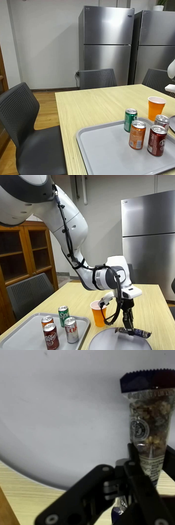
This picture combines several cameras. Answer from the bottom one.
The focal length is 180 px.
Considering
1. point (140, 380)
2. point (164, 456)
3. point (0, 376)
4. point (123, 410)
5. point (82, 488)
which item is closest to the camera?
point (82, 488)

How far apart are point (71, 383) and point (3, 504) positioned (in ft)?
5.876

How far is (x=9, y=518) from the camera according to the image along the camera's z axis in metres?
1.806

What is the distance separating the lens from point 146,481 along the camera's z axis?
0.299ft

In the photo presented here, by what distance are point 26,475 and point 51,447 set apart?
0.183ft

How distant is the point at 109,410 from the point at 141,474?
3.92 inches

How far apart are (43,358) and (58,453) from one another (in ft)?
0.370

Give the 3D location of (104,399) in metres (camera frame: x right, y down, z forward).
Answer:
(0.018, -0.039, 0.185)

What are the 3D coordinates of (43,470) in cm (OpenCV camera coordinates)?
(-5.7, 4.4, 25.4)

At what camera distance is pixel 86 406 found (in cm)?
19.4

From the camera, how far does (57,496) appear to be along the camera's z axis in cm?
29.1

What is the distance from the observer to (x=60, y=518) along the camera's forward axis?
0.272 ft

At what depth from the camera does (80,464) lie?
23.8 cm

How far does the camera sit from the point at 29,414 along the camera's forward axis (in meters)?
0.220

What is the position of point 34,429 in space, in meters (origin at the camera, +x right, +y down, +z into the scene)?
(-0.063, -0.010, 0.229)

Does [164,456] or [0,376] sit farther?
[0,376]

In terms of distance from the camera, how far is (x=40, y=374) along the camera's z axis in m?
0.191

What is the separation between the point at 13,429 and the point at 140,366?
166 mm

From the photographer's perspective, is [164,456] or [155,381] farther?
[164,456]

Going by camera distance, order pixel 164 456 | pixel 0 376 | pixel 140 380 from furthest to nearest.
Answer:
pixel 0 376
pixel 164 456
pixel 140 380

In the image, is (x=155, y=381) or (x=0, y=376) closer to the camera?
(x=155, y=381)

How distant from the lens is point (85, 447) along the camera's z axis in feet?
0.729

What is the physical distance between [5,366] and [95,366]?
93 mm
